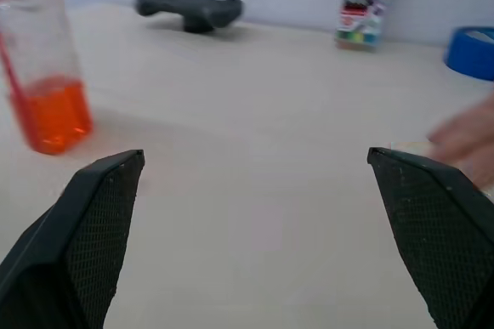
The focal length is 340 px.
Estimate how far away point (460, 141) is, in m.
0.203
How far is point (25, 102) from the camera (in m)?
0.265
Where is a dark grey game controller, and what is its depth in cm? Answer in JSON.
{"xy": [204, 14], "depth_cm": 56.3}
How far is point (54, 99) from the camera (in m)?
0.283
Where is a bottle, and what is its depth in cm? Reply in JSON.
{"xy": [25, 17], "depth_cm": 24.4}
